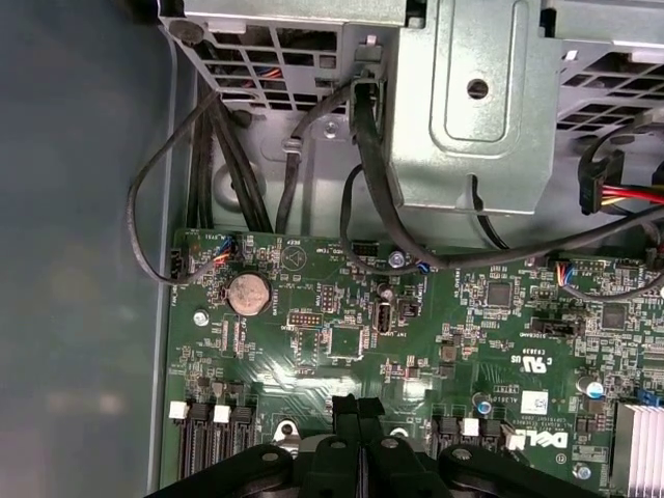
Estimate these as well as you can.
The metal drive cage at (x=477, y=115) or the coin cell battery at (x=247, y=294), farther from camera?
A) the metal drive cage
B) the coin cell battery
B
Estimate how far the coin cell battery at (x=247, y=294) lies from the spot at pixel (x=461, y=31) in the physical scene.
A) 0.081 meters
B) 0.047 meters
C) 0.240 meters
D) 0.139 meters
D
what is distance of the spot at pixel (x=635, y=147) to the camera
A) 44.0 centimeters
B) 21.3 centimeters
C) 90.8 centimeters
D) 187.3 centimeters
B
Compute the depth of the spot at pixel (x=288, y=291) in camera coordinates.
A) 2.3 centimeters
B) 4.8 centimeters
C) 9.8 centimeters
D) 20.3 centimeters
D
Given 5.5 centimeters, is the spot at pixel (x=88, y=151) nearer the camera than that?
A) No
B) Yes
A
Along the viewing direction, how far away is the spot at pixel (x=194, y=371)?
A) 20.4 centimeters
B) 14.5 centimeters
A
